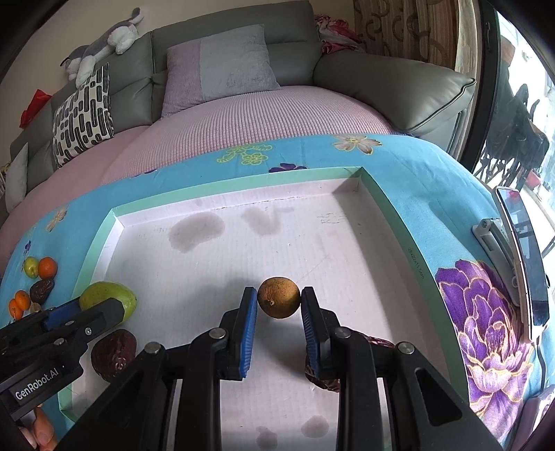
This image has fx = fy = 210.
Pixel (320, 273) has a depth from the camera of 156 mm.
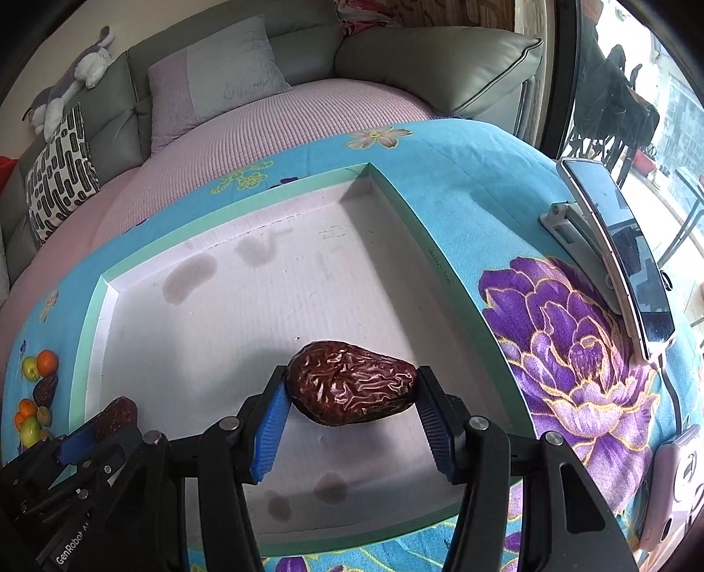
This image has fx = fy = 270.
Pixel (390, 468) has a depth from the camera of 110 mm.
